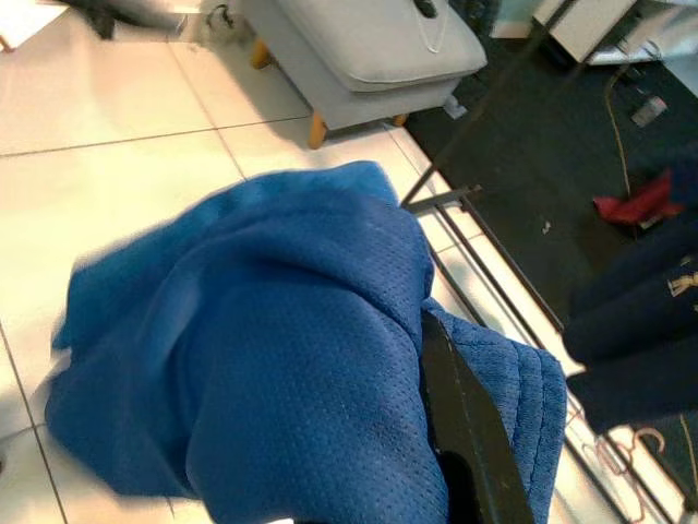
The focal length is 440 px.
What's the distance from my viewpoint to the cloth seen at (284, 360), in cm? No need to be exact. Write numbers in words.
Seven centimetres
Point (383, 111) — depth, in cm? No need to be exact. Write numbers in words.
One hundred three centimetres
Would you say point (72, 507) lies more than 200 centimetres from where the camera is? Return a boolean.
False
